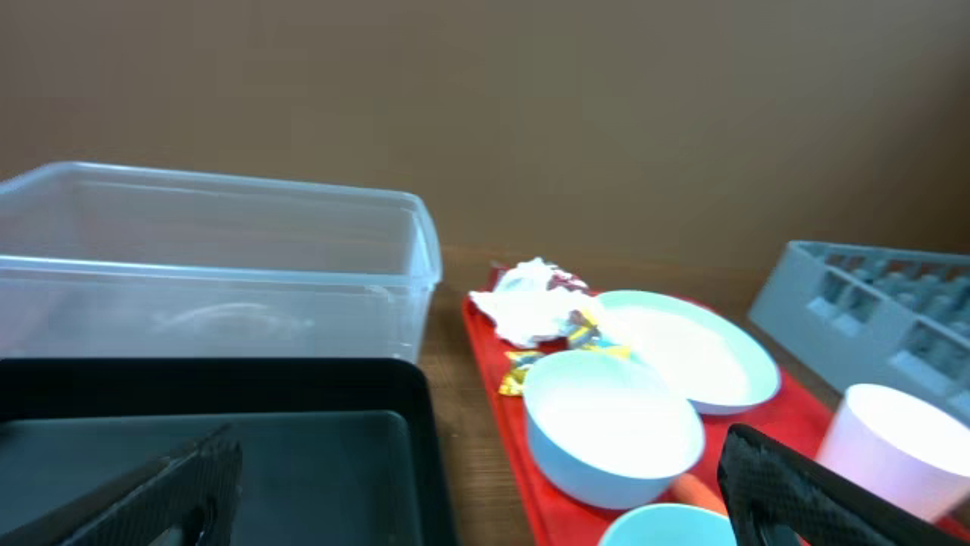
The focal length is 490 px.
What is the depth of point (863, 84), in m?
0.638
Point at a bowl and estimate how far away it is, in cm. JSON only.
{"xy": [614, 433], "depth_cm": 35.3}
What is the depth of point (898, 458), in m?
0.281
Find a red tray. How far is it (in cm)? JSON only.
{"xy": [793, 417], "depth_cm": 42.6}
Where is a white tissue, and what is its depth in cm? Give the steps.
Location: (526, 308)
Edges: (514, 268), (555, 337)
Size in pixels = √((555 - 514)² + (337 - 268)²) = 80 px
Physical size ≈ 7.3 cm
Distance = focal length × physical size / size in pixels = 490 × 7.3 / 80 = 44.7 cm
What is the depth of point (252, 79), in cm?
51.4
